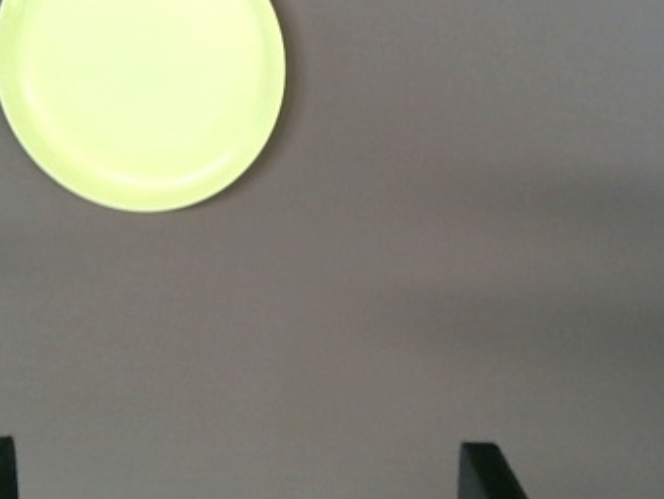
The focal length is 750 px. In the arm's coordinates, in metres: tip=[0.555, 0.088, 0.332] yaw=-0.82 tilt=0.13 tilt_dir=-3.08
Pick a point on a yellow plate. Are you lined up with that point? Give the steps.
Yellow plate: at (136, 59)
Spot straight below the gripper: (315, 169)
Offset right in the picture ≈ -0.113 m
Offset up in the picture ≈ 0.073 m
Picture right, in the arm's axes = (cos(yaw), sin(yaw)) = (cos(-0.82), sin(-0.82)) = (0.682, -0.731)
Picture up, in the arm's axes = (-sin(yaw), cos(yaw)) = (0.731, 0.682)
Move = offset right · picture right + offset up · picture up = -0.113 · (0.682, -0.731) + 0.073 · (0.731, 0.682) = (-0.024, 0.132) m
Target = tip + move = (0.555, 0.088) + (-0.024, 0.132) = (0.531, 0.220) m
Length of the move = √((-0.024)² + 0.132²) = 0.134 m
Lined up (within 0.02 m)? 0.134 ≥ 0.02, so no
